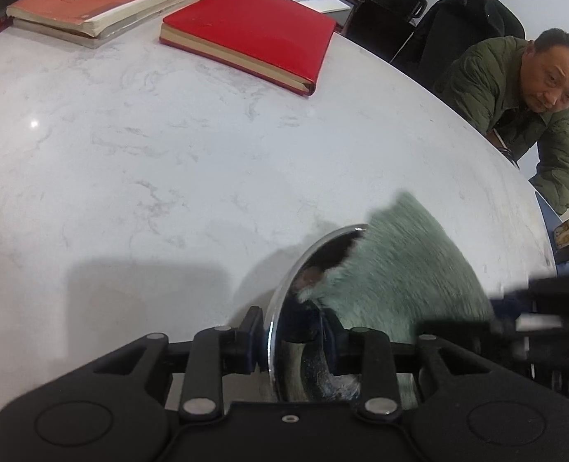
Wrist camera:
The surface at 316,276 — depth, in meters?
about 0.14 metres
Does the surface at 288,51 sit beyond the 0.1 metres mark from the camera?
yes
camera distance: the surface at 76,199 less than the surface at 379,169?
yes
